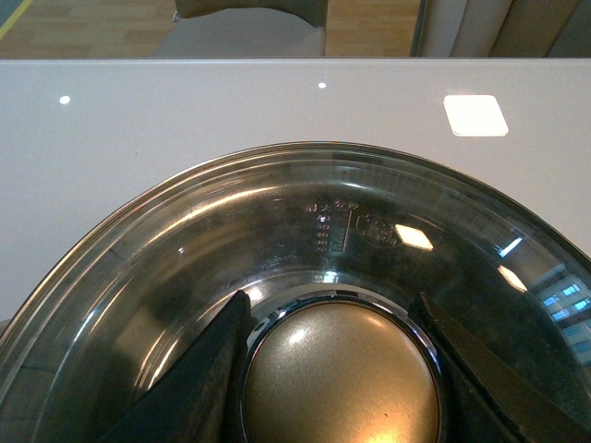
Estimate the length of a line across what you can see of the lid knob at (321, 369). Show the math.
Real span ≈ 4.2 cm
Edge pixels: (243, 369), (440, 369)
Apparent span = 440 − 243 = 197 px
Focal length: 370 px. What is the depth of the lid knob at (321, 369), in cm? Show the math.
Depth = focal length × real span / apparent span = 370 × 4.2 / 197 = 7.9 cm
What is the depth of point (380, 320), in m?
0.083
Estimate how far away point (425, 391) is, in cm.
7.5
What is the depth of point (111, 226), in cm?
15.6
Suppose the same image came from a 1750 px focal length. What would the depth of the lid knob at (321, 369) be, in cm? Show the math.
Depth = focal length × real span / apparent span = 1750 × 4.2 / 197 = 37.3 cm
